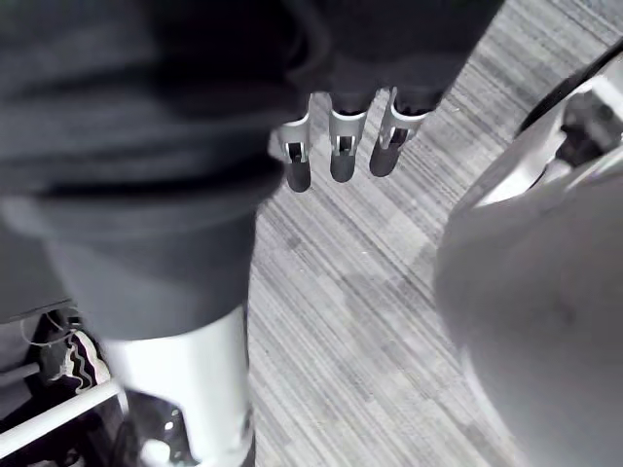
In the depth comparison of the surface at (283,300) and the surface at (377,234), the closer one is the surface at (377,234).
In the depth comparison of the surface at (494,389) and the surface at (389,194), the closer one is the surface at (494,389).
In the depth comparison of the surface at (323,26) and the surface at (536,328), the closer one is the surface at (323,26).
The surface at (536,328) lies at a distance from the surface at (377,234) of about 50.7 centimeters.
